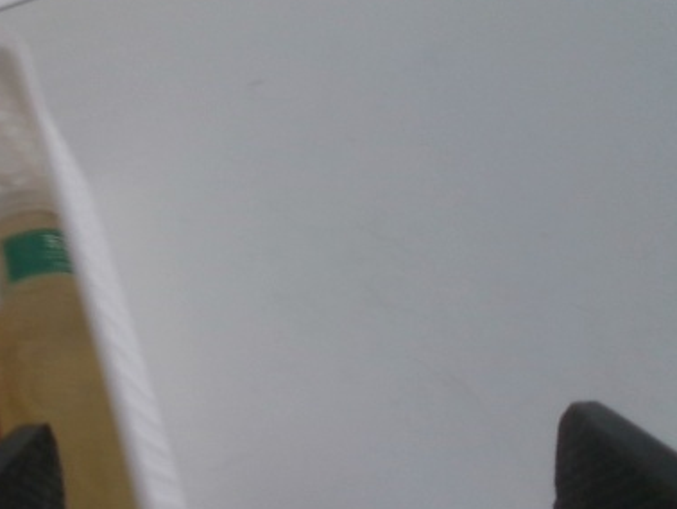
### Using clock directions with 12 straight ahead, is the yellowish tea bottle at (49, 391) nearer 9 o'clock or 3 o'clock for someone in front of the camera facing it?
3 o'clock

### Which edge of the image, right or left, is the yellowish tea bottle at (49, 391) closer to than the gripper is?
left

